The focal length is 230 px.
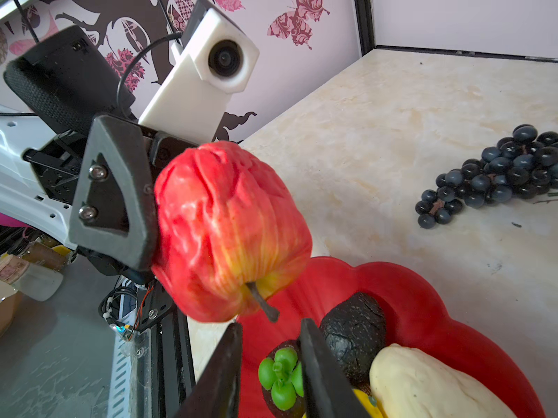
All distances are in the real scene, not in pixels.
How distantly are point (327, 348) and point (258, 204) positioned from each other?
0.163 ft

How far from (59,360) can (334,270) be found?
50.9cm

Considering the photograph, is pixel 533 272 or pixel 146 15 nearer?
pixel 533 272

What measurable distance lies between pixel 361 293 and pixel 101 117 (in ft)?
0.814

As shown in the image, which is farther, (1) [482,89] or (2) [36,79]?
(1) [482,89]

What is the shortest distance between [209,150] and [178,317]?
356 mm

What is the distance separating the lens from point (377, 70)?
59.5 cm

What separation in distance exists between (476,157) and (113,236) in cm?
43.4

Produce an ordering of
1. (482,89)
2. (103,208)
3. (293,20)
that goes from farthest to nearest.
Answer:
1. (293,20)
2. (482,89)
3. (103,208)

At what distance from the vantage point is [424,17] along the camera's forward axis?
0.555 meters

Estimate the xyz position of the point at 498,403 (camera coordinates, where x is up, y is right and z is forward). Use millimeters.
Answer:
(-115, 138, 158)

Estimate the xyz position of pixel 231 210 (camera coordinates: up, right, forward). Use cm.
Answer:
(0.0, -1.5, 7.5)

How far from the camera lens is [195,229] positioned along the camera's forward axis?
0.249ft

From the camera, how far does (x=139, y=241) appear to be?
8.4 cm

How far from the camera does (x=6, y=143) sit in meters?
0.212

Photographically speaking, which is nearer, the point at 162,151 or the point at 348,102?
the point at 162,151

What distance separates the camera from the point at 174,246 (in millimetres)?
81

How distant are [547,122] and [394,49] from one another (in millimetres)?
442

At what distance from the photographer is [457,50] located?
53.4cm

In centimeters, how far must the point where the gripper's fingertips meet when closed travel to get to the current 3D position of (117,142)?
10.6

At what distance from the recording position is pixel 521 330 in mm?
221

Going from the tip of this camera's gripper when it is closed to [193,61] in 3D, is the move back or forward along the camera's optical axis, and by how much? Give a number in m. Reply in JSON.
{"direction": "forward", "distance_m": 0.037}

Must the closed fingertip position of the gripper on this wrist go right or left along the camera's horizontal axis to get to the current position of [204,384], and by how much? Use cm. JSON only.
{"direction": "left", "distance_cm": 1.7}

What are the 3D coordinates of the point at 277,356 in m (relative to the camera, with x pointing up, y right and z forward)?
(-0.128, -0.002, 0.223)

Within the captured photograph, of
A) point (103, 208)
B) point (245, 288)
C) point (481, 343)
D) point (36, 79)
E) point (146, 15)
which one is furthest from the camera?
point (146, 15)

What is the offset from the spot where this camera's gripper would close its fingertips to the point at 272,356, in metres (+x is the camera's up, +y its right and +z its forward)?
(-0.087, -0.004, 0.136)

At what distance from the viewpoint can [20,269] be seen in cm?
49.5
